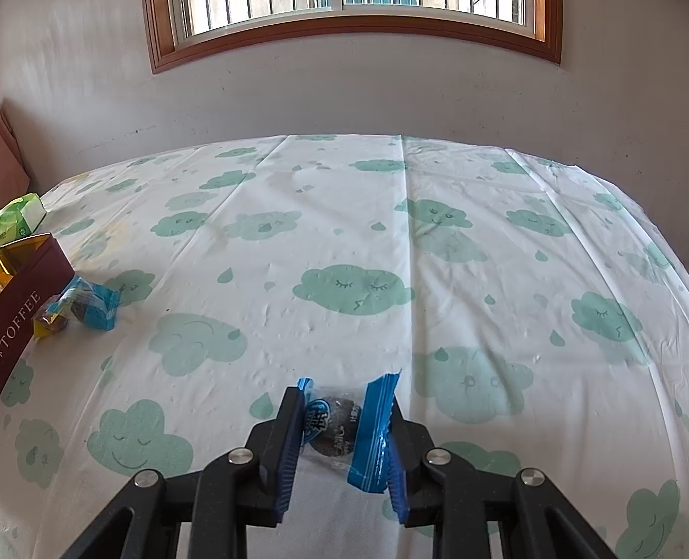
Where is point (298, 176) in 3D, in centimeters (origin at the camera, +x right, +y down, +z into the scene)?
(-5.0, -11.6, 33.9)

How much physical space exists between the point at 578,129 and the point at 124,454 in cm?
138.4

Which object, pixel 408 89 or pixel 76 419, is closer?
pixel 76 419

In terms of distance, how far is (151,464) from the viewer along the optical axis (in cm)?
11.0

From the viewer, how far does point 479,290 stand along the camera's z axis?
192 millimetres

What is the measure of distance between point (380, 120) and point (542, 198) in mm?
854

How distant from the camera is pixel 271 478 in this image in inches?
2.47

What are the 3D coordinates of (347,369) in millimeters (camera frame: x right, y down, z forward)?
(1, 44, 152)

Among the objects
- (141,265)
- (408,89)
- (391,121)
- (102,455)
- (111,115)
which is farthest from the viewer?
(111,115)

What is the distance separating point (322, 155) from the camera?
0.39 metres

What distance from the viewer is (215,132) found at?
1.12m

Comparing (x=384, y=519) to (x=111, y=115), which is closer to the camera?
(x=384, y=519)

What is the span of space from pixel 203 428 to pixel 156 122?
1.48 m

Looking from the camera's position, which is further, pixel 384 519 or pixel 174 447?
pixel 174 447

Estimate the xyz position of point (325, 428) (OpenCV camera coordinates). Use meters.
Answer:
(-0.006, 0.050, 0.099)

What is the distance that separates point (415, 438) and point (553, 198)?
0.35 metres

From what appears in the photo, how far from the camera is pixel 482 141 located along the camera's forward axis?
982 millimetres

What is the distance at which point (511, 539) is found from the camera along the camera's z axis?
0.151 ft

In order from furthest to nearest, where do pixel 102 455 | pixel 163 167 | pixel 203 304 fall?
pixel 163 167 → pixel 203 304 → pixel 102 455

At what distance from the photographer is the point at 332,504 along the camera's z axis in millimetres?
102

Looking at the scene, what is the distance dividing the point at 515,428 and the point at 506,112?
1.13 m

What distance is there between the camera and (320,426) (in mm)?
99
